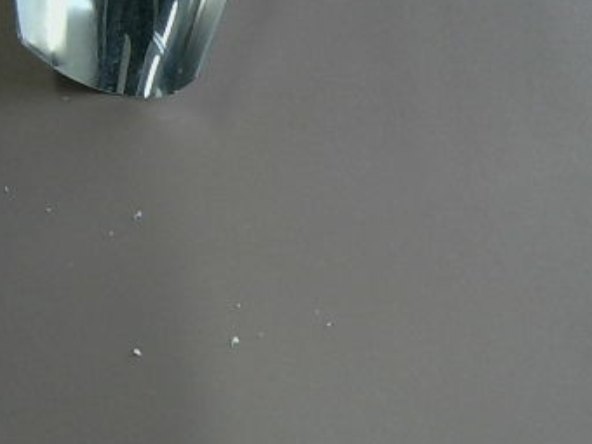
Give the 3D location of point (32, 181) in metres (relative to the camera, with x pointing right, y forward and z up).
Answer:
(-0.105, 0.325, 0.016)

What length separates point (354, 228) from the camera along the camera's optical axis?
320 millimetres

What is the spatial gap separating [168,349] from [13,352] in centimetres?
6.3

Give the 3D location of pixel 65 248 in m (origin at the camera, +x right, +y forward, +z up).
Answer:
(-0.092, 0.327, -0.010)

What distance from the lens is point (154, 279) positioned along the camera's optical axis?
0.326m

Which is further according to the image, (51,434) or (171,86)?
(51,434)

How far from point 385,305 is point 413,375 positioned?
3.0 cm

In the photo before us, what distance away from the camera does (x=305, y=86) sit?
31.6cm

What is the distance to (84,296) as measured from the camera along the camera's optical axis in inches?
12.91

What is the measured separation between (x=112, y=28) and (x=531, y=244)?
0.597 ft

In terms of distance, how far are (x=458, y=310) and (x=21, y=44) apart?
0.667ft

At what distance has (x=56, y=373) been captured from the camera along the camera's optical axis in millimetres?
331

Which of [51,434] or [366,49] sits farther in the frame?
[51,434]

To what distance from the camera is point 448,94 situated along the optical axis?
31.3 cm

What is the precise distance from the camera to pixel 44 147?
12.74 inches

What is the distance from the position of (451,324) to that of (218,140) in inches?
4.66

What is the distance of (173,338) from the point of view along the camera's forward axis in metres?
0.328

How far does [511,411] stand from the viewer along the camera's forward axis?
32.3 cm

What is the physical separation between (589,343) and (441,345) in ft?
0.193

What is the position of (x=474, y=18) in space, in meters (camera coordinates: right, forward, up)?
(0.070, 0.310, 0.080)
